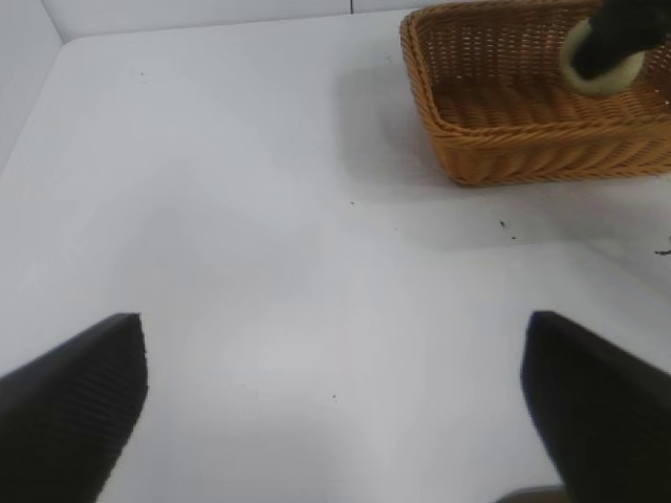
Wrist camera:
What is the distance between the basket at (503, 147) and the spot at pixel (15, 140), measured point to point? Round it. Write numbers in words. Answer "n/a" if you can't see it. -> Forty-three centimetres
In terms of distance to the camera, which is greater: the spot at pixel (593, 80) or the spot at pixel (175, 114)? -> The spot at pixel (175, 114)
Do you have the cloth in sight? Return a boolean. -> False
